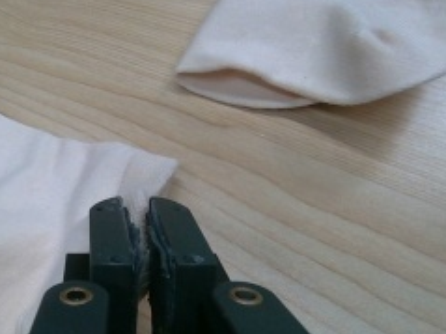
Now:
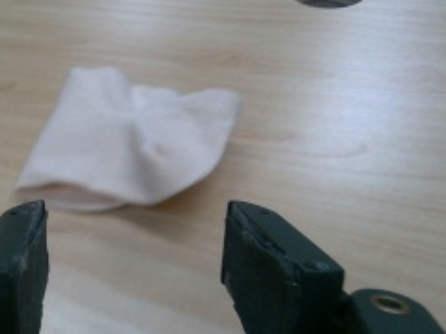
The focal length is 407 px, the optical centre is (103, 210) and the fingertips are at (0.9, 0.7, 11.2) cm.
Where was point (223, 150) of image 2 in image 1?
out of view
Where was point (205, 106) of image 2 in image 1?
out of view
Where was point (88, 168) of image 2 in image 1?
[272, 57]
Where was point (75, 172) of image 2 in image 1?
[255, 59]
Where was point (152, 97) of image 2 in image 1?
out of view
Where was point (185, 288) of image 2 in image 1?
[382, 207]
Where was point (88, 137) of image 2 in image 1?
[275, 19]
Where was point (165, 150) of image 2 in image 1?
[390, 37]
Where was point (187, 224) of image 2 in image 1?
[385, 137]
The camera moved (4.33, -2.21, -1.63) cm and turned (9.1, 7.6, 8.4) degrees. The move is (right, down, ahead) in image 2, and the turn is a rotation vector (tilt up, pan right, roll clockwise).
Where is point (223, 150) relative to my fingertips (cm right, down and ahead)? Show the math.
Match in image 1: out of view, so can't triangulate
Estimated depth ≈ 17.5 cm
Right of the camera = (x − centre x) × depth ÷ focal length = (223 − 103) × 17.5 ÷ 407 = 5.2 cm
Down from the camera = (y − centre y) × depth ÷ focal length = (150 − 210) × 17.5 ÷ 407 = -2.6 cm
From the fingertips = (right, down, depth) − fingertips = (5.2, -2.6, 17.5) − (0.9, 0.7, 11.2) = (4.3, -3.3, 6.3) cm
Would the fingertips close on that exact spot? no
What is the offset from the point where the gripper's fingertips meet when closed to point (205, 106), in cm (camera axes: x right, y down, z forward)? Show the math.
Match in image 1: out of view, so can't triangulate
Estimated depth ≈ 19.1 cm
Right of the camera = (x − centre x) × depth ÷ focal length = (205 − 103) × 19.1 ÷ 407 = 4.8 cm
Down from the camera = (y − centre y) × depth ÷ focal length = (106 − 210) × 19.1 ÷ 407 = -4.9 cm
From the fingertips = (right, down, depth) − fingertips = (4.8, -4.9, 19.1) − (0.9, 0.7, 11.2) = (3.9, -5.6, 7.9) cm
Would the fingertips close on that exact spot? no
